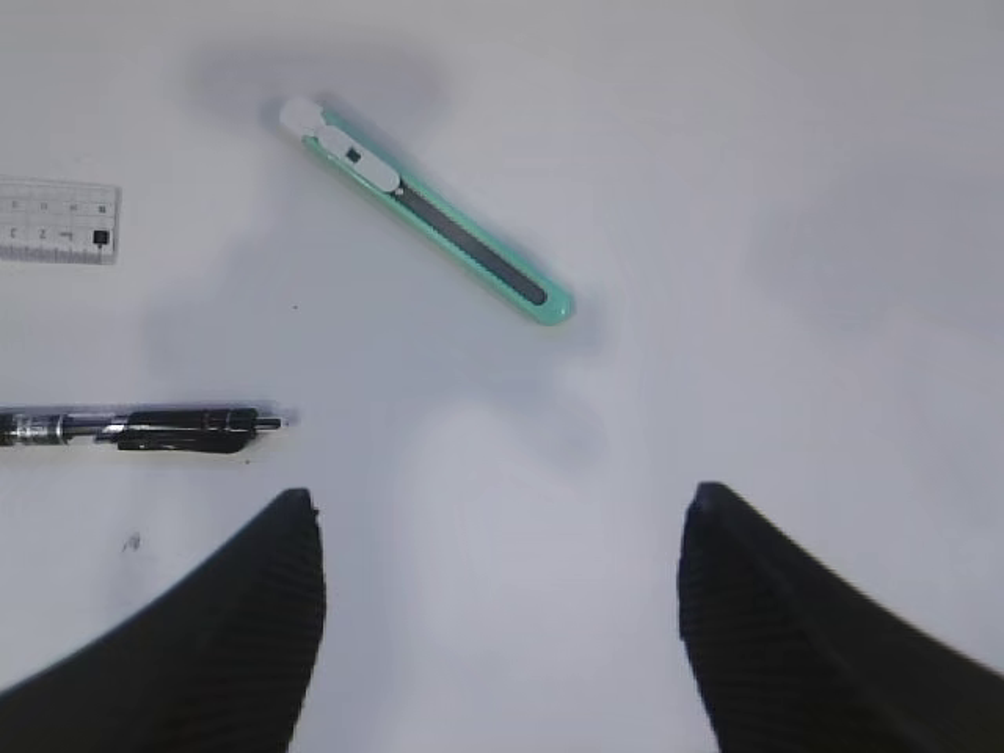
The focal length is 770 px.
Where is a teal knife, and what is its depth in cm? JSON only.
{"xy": [322, 132], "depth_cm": 28.0}
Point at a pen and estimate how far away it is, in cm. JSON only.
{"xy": [193, 430], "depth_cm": 27.4}
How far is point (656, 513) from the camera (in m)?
0.288
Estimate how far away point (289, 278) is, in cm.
28.9
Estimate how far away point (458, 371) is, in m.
0.289
